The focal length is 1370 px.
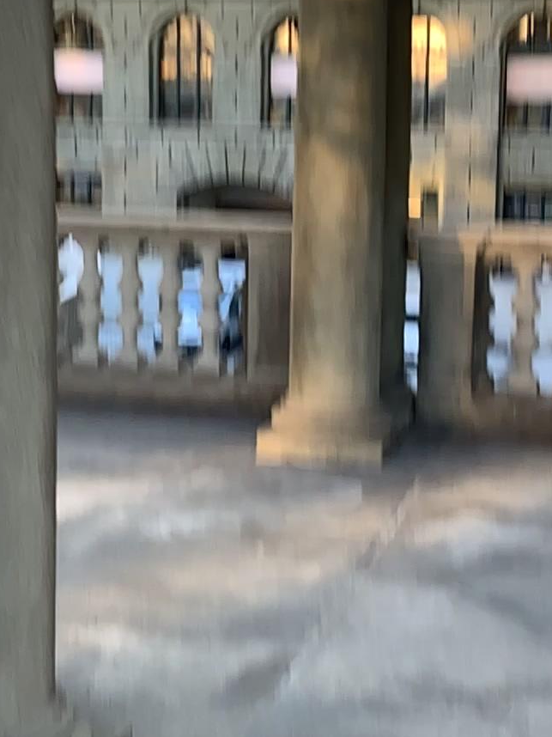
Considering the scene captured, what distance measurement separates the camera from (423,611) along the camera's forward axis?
3.95m

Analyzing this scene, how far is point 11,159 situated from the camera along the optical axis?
2.60 metres

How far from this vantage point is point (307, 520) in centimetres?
495

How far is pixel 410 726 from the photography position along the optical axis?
3.25m

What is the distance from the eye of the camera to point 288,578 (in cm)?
423

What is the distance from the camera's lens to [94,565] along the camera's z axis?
13.9 ft

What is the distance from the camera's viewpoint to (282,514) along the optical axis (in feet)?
16.4
